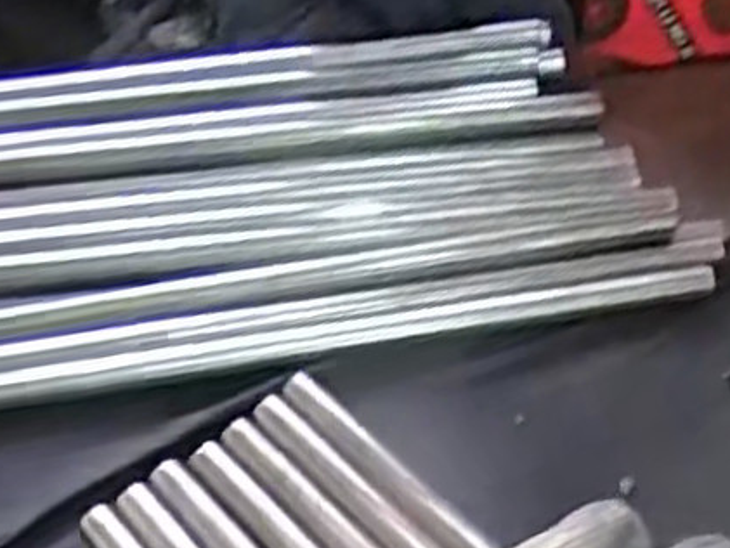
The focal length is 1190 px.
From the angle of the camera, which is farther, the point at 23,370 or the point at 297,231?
the point at 297,231

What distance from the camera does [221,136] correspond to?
49.2cm

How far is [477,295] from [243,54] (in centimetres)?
15.3

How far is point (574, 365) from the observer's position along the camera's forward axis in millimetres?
442

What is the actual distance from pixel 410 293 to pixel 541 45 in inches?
5.57

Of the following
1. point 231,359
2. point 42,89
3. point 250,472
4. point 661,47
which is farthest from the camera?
point 661,47

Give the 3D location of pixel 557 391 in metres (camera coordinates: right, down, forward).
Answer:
(0.069, 0.042, 0.434)

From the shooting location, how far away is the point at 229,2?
1.788ft

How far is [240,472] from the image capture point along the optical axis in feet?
1.283

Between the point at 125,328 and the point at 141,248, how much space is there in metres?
0.038

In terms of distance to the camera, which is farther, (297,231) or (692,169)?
(692,169)

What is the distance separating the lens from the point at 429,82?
0.517 metres

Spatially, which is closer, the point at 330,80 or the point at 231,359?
the point at 231,359

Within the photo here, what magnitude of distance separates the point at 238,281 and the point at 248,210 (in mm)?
37

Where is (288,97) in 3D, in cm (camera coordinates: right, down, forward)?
(-3.2, -7.3, 50.6)

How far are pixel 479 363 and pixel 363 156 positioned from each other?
0.106m

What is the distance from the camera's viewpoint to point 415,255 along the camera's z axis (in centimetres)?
46.2

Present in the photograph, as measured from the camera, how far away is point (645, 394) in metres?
0.435

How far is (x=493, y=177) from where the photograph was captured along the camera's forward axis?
0.491 m

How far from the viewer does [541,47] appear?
1.730 ft

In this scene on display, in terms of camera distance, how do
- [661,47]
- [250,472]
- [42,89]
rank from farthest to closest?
[661,47] > [42,89] > [250,472]

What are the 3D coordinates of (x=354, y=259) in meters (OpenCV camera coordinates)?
(-0.004, -0.005, 0.456)

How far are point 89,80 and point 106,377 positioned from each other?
0.493 ft
